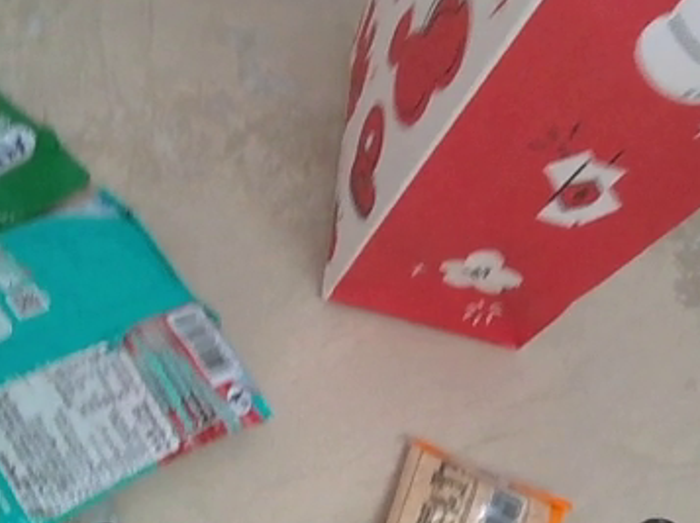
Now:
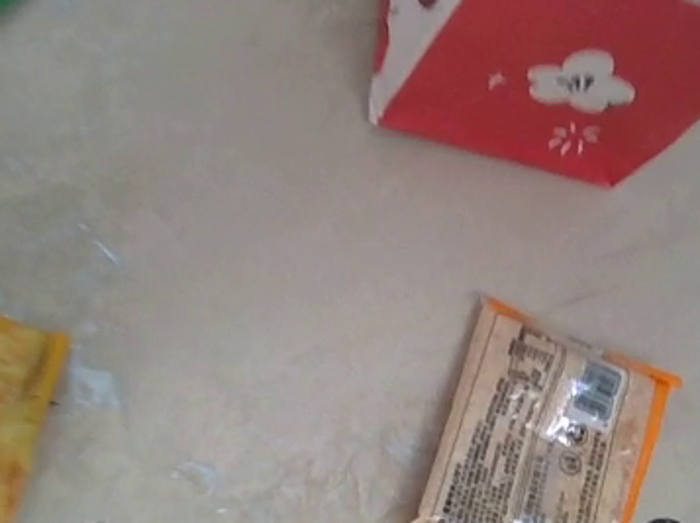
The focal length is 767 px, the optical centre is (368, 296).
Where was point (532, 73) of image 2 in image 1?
[444, 265]
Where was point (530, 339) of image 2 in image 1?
[448, 472]
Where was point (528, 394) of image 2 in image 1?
[446, 517]
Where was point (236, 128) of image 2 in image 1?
[216, 304]
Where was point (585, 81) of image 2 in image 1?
[484, 271]
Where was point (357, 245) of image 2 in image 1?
[310, 397]
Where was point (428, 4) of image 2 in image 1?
[364, 215]
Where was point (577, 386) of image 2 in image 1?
[486, 510]
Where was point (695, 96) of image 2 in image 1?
[566, 283]
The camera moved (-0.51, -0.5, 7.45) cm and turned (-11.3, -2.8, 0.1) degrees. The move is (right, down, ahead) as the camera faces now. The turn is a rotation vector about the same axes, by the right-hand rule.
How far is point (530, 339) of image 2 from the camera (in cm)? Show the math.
In image 1: (448, 472)
Lens distortion: small
With the camera's turn undone = (448, 472) rotated by (11.3, 2.8, -0.1) degrees = (484, 318)
Shift in x = 484 - 530 = -46 px
Pixels from centre = 484 - 368 = 116 px
Depth = (focal length * move right - pixels from centre * move ahead) / shift = (767 * (-0.51) - 116 * 7.45) / (-46) = (-391.17 - 864.2) / (-46) = -1255.37 / (-46) = 27.3 cm
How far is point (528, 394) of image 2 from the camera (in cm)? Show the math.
In image 1: (446, 517)
Lens distortion: small
With the camera's turn undone = (446, 517) rotated by (11.3, 2.8, -0.1) degrees = (481, 361)
Shift in x = 481 - 528 = -47 px
Pixels from centre = 481 - 368 = 113 px
Depth = (focal length * move right - pixels from centre * move ahead) / shift = (767 * (-0.51) - 113 * 7.45) / (-47) = (-391.17 - 841.85) / (-47) = -1233.02 / (-47) = 26.2 cm
